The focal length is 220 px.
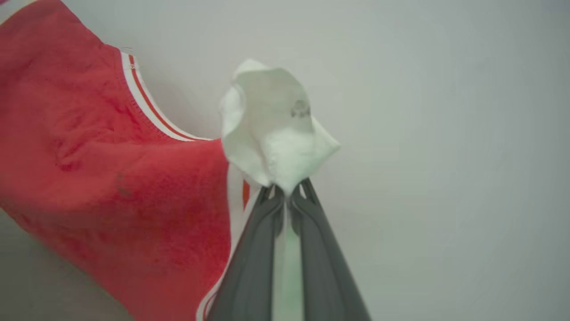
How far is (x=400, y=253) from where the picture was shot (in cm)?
30.2

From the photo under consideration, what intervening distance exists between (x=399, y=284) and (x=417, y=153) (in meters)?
0.207

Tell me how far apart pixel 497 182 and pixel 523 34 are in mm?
152

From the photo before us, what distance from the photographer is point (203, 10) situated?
0.242 metres

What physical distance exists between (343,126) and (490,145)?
0.155 metres

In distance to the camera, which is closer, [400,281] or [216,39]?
[216,39]

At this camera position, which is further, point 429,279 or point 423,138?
point 429,279

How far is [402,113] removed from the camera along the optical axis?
9.25 inches

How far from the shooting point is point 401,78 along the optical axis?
0.221 metres

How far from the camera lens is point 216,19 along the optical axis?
0.242m

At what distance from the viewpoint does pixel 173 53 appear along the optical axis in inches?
10.60

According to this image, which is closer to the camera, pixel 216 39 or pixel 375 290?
pixel 216 39

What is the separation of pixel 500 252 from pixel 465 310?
12.2cm

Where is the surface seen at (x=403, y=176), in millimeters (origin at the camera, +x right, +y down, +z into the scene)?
(144, 22, 260)

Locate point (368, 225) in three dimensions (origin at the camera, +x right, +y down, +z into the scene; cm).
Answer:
(11.6, 9.3, 29.7)

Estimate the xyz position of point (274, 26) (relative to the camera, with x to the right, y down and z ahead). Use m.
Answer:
(-0.011, -0.142, 0.232)

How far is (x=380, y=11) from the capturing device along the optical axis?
198 millimetres

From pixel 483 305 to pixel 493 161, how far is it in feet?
0.778

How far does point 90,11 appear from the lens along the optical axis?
0.273 meters

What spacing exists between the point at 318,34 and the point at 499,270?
1.253 feet

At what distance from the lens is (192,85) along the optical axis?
0.279m
